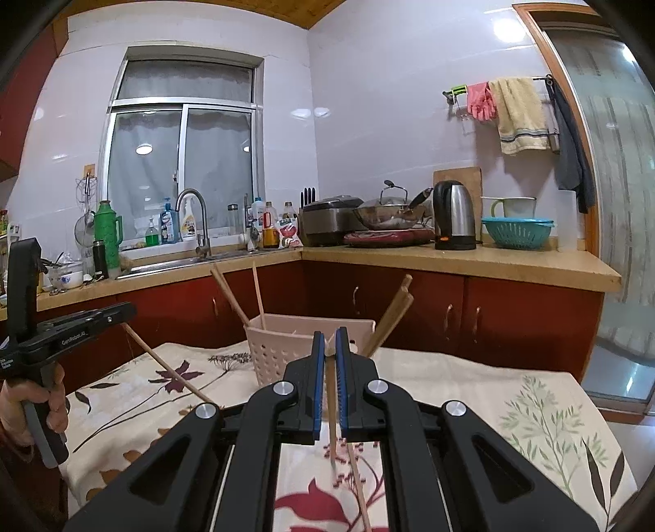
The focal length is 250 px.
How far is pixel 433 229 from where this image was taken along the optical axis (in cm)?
103.1

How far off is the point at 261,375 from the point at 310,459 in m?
0.158

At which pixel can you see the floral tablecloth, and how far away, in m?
[488,392], 0.331 m

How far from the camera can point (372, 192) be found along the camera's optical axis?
1441mm

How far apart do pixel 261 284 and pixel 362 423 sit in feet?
3.202

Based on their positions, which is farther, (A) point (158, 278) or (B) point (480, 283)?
(A) point (158, 278)

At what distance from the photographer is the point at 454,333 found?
599 millimetres

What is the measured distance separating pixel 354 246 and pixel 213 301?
60.4cm

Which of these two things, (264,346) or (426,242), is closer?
(264,346)

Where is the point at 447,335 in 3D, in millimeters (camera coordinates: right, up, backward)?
(321, -161, -616)

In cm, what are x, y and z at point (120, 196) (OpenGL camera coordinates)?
(-130.4, 49.7, -110.7)

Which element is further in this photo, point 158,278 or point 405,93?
point 405,93

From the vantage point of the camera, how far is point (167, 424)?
295mm

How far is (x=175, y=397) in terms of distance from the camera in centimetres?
37.0

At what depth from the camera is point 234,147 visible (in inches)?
60.79

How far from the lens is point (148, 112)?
1079 millimetres

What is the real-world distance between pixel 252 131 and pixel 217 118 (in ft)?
0.950

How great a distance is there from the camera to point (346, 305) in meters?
0.931
